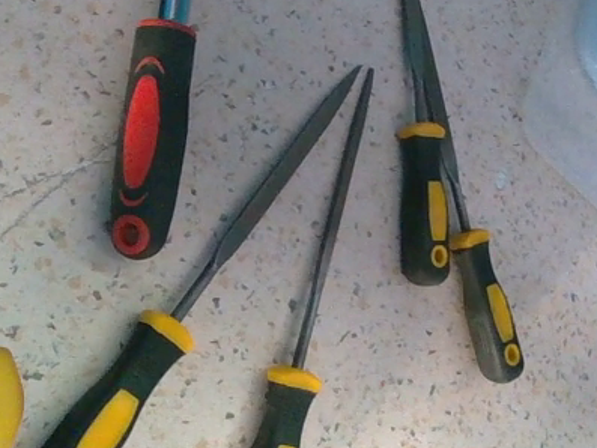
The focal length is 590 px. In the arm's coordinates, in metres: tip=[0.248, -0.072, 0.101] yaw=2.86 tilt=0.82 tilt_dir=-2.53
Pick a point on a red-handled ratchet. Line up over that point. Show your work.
Red-handled ratchet: pixel (154, 131)
Where the gripper would land: (144, 325)
Error right in the picture ≈ -0.002 m
Error up in the picture ≈ 0.054 m
Picture right, in the arm's axes = (cos(yaw), sin(yaw)) = (cos(2.86), sin(2.86)) = (-0.961, 0.278)
Picture up, in the arm's axes = (-sin(yaw), cos(yaw)) = (-0.278, -0.961)
Move = error right · picture right + error up · picture up = -0.002 · (-0.961, 0.278) + 0.054 · (-0.278, -0.961) = (-0.013, -0.052) m
New position = tip + move = (0.248, -0.072) + (-0.013, -0.052) = (0.235, -0.124) m
Distance to move = √((-0.013)² + (-0.052)²) = 0.054 m
Already lined up (within 0.02 m)? 0.054 ≥ 0.02, so no
